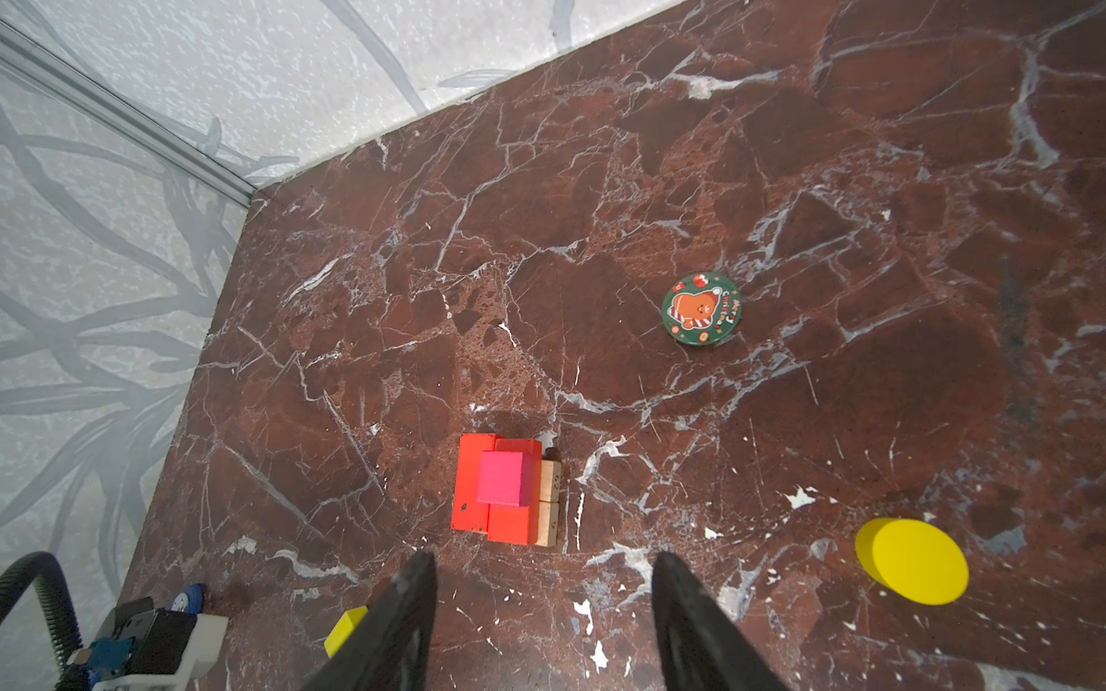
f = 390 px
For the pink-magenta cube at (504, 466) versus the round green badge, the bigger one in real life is the round green badge.
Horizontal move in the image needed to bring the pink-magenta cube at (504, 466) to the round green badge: right.
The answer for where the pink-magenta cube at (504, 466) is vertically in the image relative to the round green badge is down.
